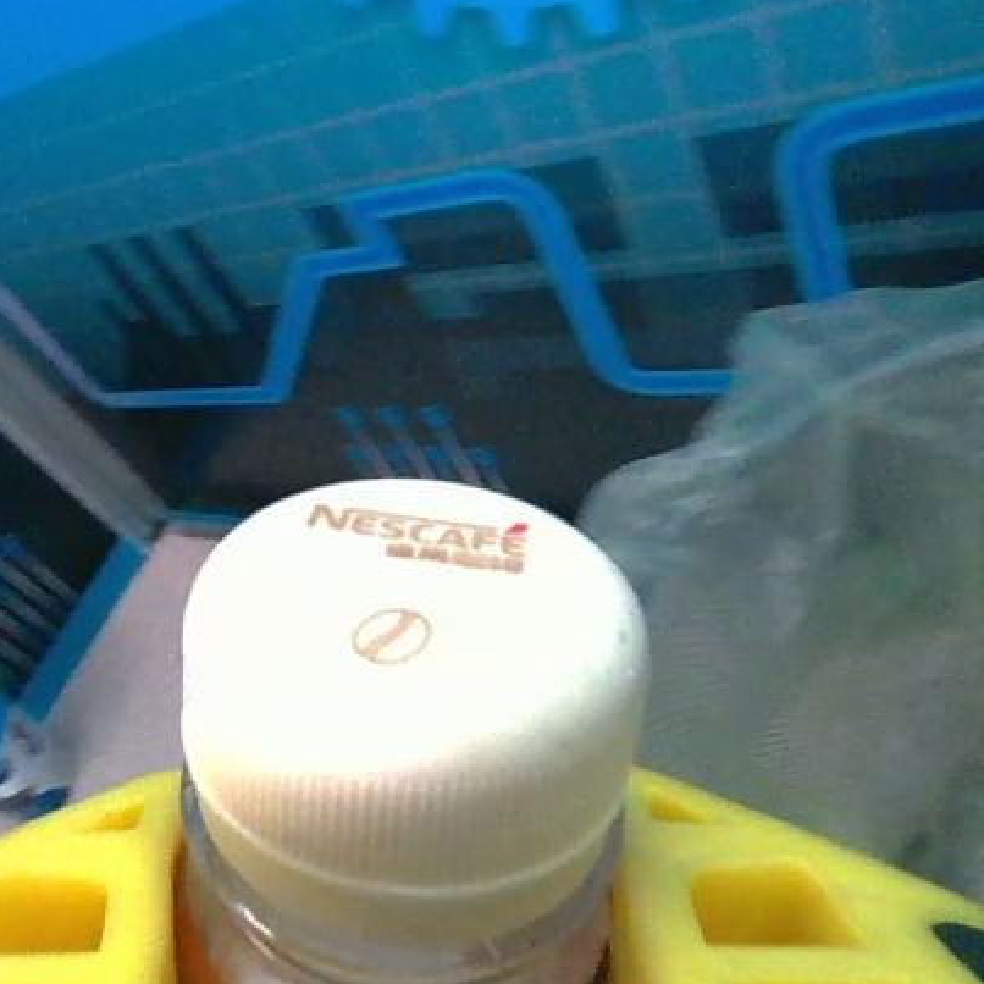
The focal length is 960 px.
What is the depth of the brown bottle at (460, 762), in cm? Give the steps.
Actual size: about 3.0 cm
Edge pixels: (183, 759), (630, 765)
Size in the image = sqrt((630 - 183)^2 + (765 - 759)^2) = 447 px
Distance from the camera = focal length * actual size / size in the image = 960 * 3.0 / 447 = 6.4 cm
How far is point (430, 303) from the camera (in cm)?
53.5
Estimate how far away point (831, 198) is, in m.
0.382
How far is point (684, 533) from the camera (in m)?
0.273
